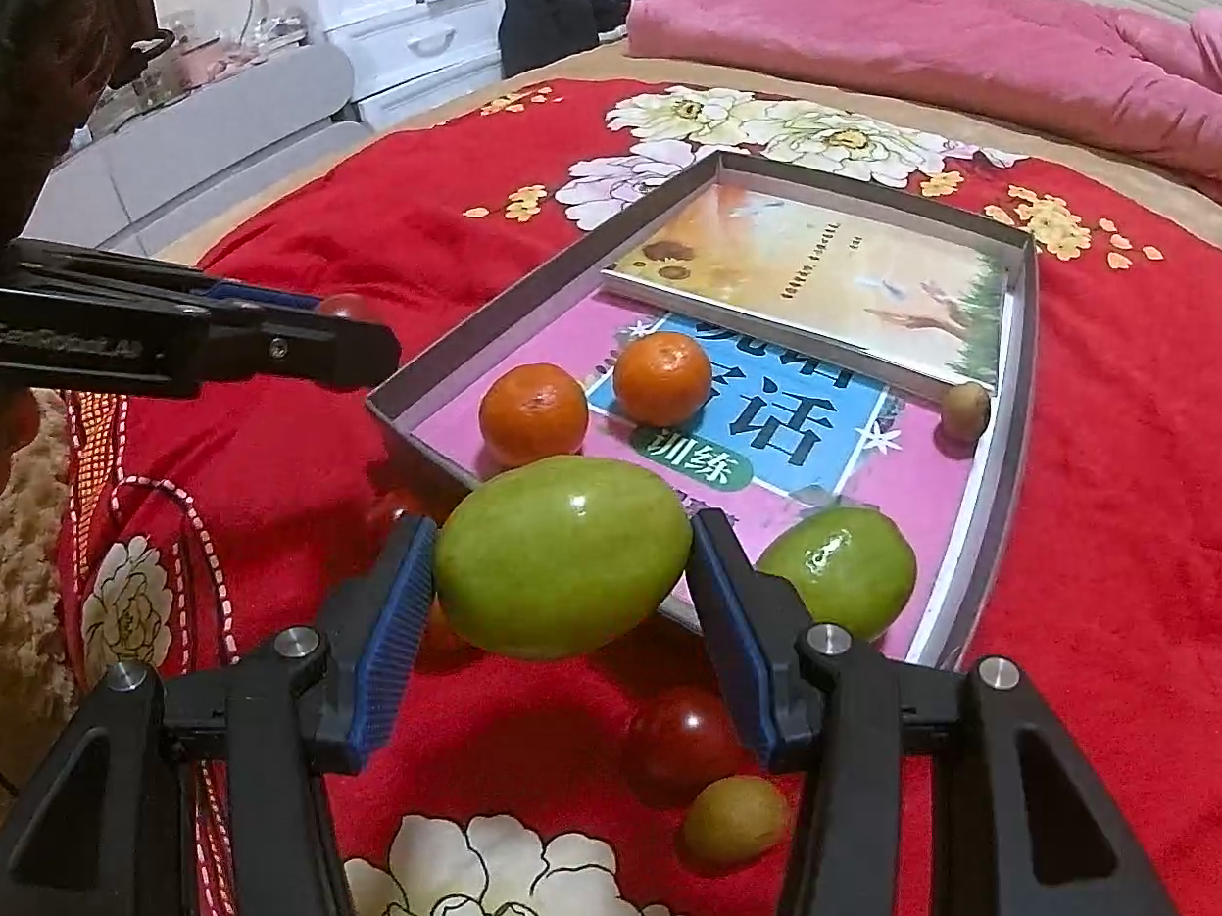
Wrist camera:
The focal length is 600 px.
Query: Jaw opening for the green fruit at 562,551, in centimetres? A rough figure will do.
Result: 5 centimetres
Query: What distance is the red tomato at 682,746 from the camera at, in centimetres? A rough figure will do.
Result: 13 centimetres
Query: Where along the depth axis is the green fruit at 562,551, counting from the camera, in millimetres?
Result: 98 millimetres
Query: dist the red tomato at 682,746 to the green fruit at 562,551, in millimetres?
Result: 82 millimetres
